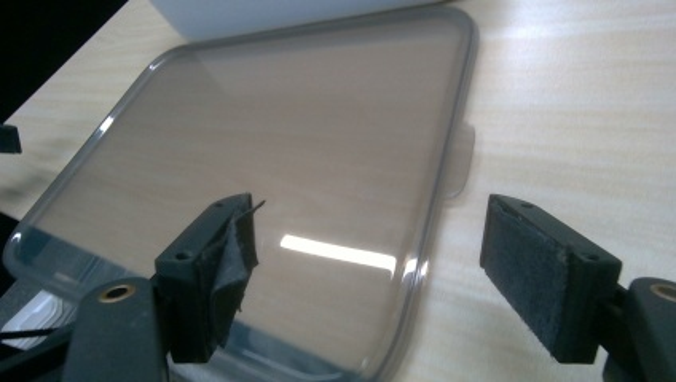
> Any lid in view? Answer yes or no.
yes
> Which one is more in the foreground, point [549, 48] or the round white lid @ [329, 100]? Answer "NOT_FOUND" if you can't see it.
NOT_FOUND
